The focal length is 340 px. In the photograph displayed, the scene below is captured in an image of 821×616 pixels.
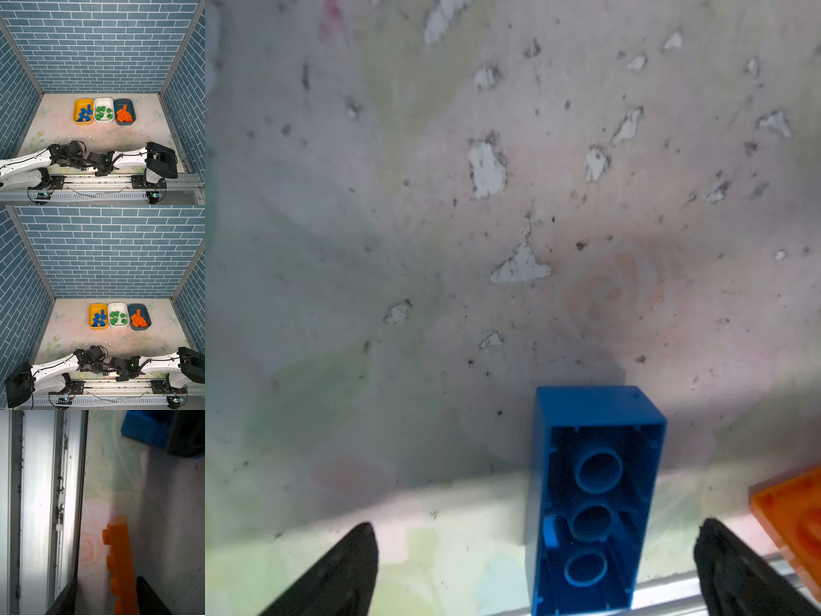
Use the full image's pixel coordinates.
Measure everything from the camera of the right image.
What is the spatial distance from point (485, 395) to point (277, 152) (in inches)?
2.96

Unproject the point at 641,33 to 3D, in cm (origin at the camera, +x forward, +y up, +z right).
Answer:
(8.5, 6.0, 3.1)

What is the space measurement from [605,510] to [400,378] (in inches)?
2.69

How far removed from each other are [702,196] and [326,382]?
4.50 inches

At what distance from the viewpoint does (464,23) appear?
82mm

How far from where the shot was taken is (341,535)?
0.361 ft

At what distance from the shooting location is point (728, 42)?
0.283 ft

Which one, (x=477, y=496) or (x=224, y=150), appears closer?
(x=224, y=150)

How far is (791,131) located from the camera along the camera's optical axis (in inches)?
3.62

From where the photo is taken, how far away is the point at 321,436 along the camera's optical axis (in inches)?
4.01

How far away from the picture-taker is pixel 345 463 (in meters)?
0.10

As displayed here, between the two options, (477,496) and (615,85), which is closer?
(615,85)

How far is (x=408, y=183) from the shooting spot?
8.9 centimetres

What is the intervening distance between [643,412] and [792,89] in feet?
0.29

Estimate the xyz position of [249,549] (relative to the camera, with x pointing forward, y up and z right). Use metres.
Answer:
(0.109, -0.071, -0.082)

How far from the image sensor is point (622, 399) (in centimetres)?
9.6

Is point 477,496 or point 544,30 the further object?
point 477,496

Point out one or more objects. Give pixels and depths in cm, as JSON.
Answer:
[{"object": "blue brick", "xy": [593, 496], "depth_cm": 9.1}]
